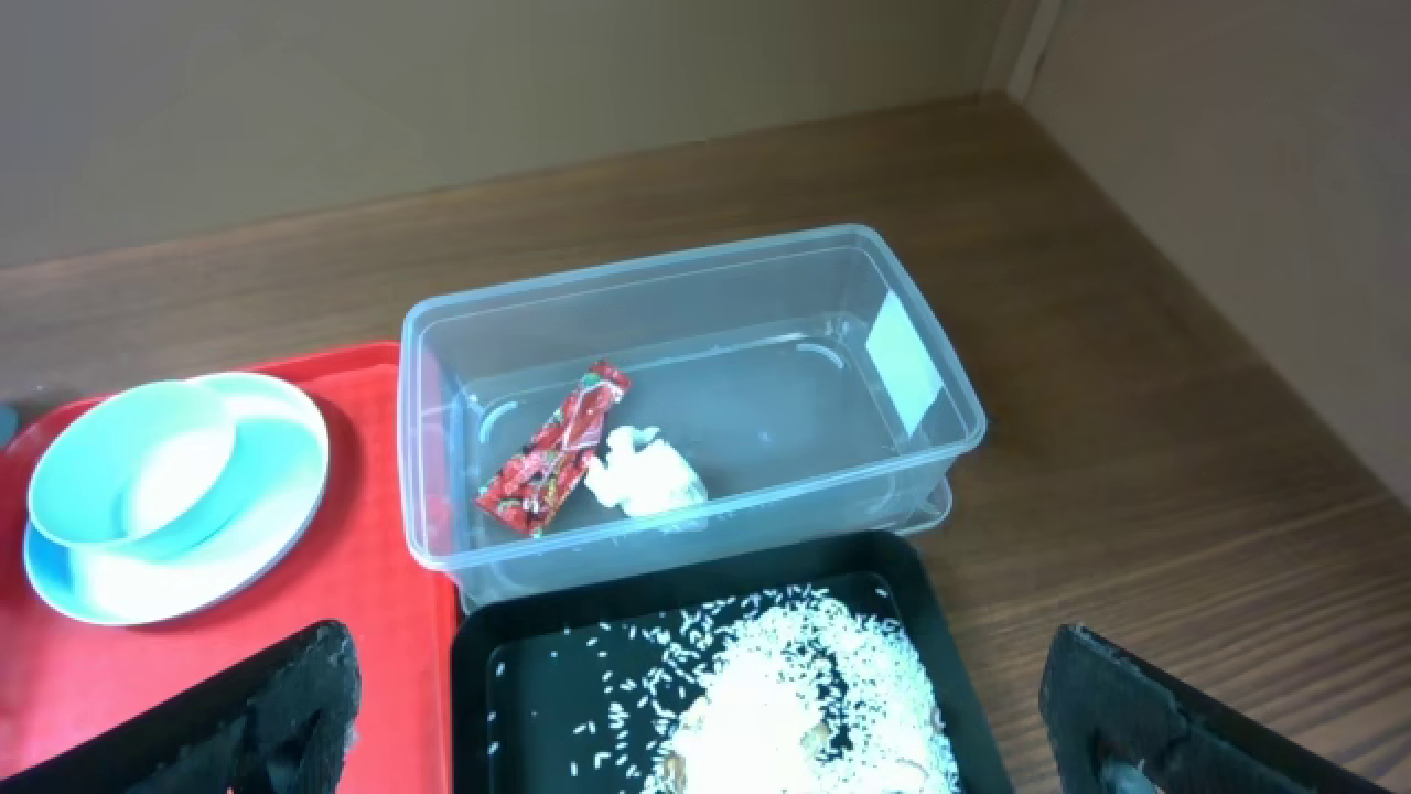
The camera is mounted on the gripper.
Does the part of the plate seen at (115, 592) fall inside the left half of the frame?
yes
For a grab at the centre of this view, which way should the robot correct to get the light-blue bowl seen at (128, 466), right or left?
left
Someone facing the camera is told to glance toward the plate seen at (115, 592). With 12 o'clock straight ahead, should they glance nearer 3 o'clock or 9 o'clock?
3 o'clock
